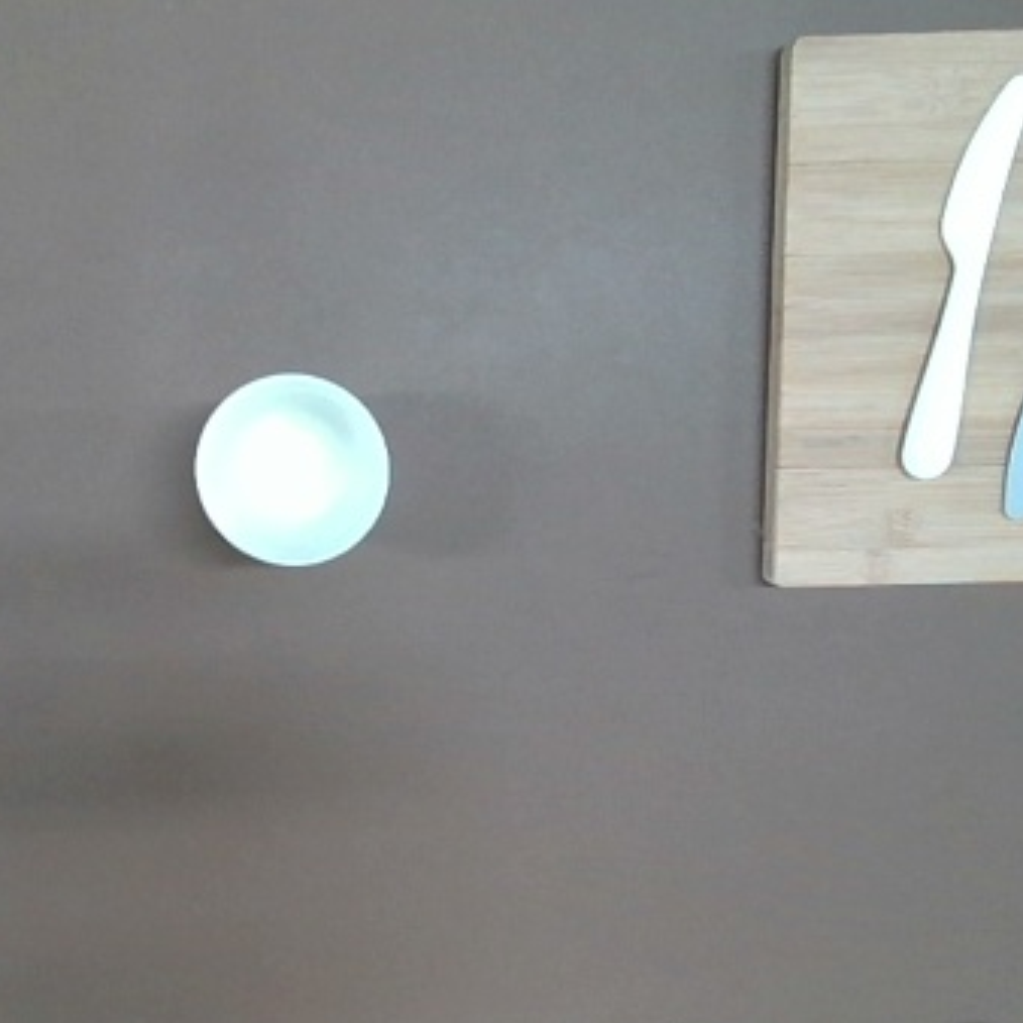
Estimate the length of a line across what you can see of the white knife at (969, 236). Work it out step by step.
Physical size ≈ 16.9 cm
Edges: (917, 475), (1003, 85)
Size in pixels = √((1003 - 917)² + (475 - 85)²) = 399 px
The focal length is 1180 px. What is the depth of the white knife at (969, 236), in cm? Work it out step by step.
Depth = focal length · physical size / size in pixels = 1180 · 16.9 / 399 = 50.0 cm
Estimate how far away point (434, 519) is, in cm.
54.9
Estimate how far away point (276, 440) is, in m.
0.486
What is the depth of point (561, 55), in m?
0.511
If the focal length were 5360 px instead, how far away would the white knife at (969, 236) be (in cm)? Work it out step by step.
Depth = focal length · physical size / size in pixels = 5360 · 16.9 / 399 = 227.0 cm
